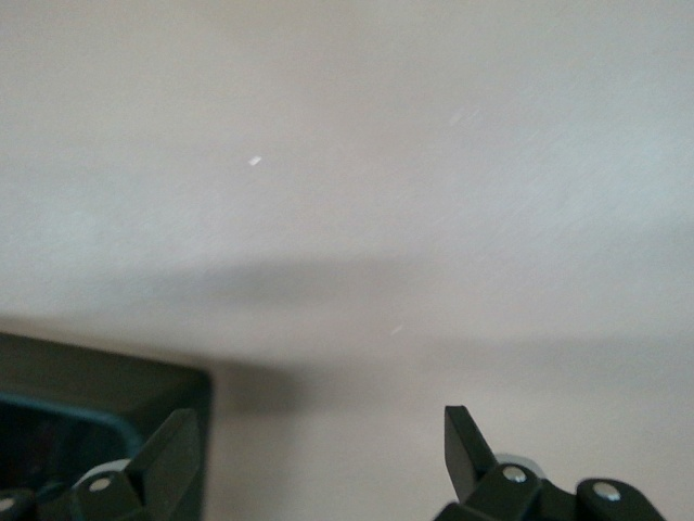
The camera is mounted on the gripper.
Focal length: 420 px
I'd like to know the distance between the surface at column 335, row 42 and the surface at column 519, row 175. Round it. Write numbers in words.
Fifteen centimetres.
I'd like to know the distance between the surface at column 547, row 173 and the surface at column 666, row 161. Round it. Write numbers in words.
Seven centimetres.
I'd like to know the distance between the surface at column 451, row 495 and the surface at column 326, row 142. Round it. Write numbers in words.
Twenty-five centimetres.
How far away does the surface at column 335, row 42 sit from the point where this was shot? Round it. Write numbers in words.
Twenty-eight centimetres.
